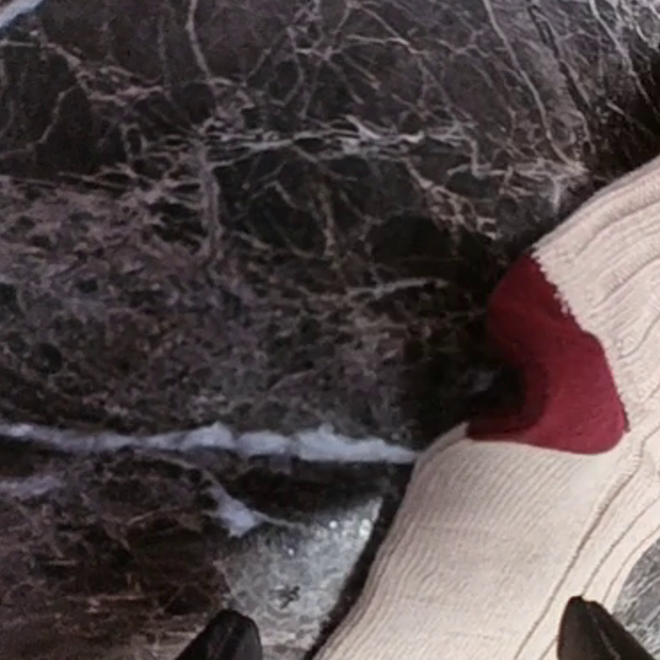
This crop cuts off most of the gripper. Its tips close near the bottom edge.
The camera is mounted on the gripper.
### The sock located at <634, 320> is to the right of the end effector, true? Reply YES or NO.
YES

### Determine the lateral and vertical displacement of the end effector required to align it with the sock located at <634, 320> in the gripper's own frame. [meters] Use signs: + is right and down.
0.047, -0.037

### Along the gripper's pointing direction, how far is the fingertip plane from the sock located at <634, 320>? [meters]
0.048

